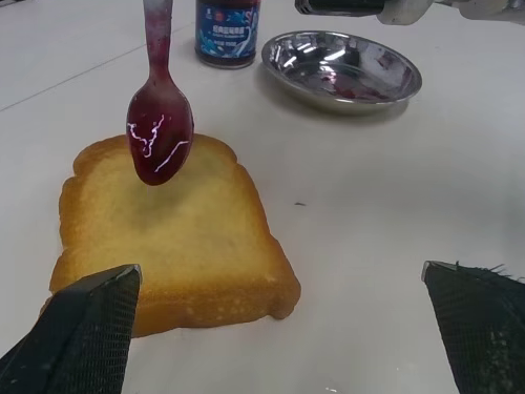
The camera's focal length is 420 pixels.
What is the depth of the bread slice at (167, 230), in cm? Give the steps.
Actual span ≈ 10.2 cm
Opposite edges: (62, 244), (266, 218)
Span in the image = √((266 − 62)² + (244 − 218)²) = 206 px
Distance from the camera = focal length × actual span / span in the image = 420 × 10.2 / 206 = 20.8 cm
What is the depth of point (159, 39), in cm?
15.2
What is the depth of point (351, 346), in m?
0.20
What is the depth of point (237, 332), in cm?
19.2
